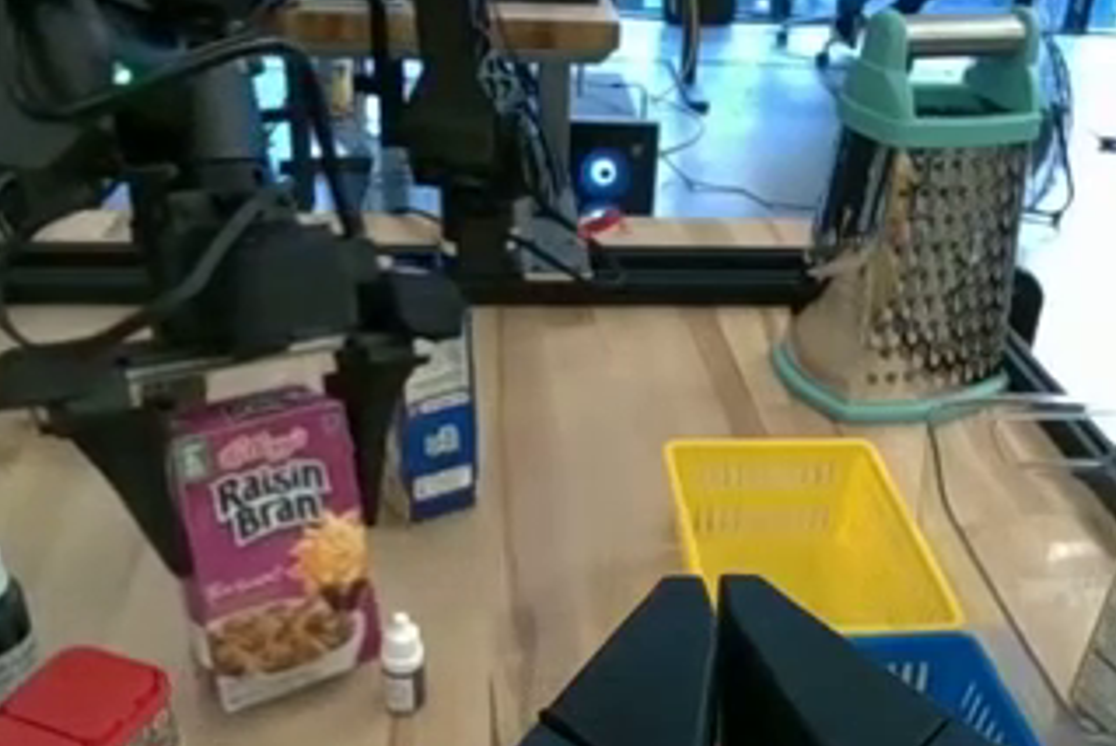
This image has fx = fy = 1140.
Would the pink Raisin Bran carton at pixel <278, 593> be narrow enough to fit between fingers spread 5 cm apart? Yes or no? No.
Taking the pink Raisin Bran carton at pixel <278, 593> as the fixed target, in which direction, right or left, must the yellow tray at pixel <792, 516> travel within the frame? Left.
